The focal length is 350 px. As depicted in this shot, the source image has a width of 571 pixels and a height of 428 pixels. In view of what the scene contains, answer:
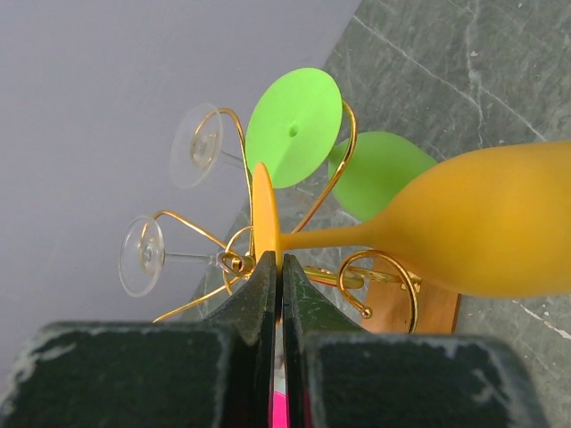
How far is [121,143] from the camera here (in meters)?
0.52

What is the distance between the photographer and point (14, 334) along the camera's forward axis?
570 mm

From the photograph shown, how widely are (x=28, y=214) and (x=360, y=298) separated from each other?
500mm

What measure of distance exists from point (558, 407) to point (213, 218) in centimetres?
58.6

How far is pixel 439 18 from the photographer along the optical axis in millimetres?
534

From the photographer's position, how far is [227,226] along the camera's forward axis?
74.3cm

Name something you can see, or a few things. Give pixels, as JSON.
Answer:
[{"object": "green glass", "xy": [295, 125]}]

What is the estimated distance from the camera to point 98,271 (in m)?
0.61

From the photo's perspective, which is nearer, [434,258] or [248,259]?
[434,258]

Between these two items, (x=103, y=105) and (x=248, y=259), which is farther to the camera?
(x=103, y=105)

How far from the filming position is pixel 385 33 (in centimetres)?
59.2

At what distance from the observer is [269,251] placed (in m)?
0.14

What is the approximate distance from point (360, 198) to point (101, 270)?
52.4 cm

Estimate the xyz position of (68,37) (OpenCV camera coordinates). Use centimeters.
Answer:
(-26.1, -21.5, 41.6)

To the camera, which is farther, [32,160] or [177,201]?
[177,201]

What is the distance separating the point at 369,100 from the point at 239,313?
0.57 m

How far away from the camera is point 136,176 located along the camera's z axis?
0.56 metres

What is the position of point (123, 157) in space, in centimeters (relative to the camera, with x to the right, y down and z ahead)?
(-24.7, -9.0, 53.2)
